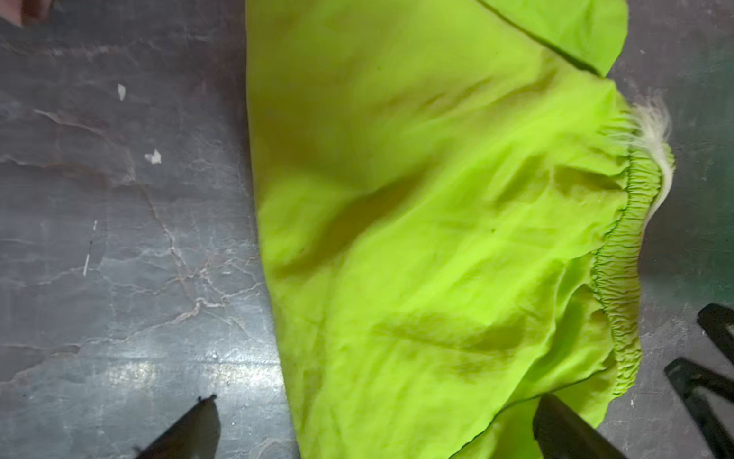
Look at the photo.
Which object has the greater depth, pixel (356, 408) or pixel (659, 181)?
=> pixel (659, 181)
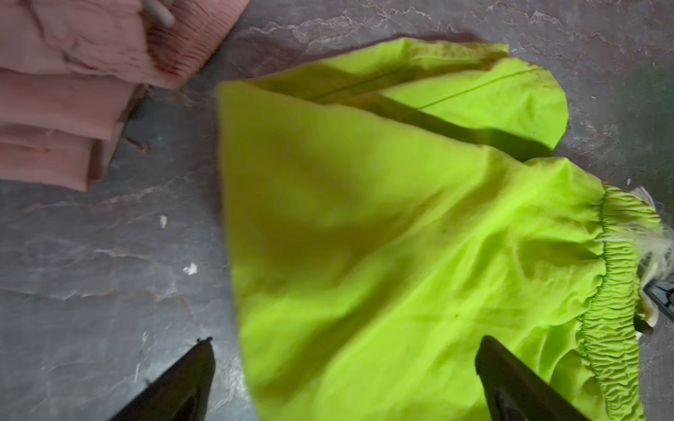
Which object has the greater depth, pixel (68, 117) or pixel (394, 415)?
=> pixel (394, 415)
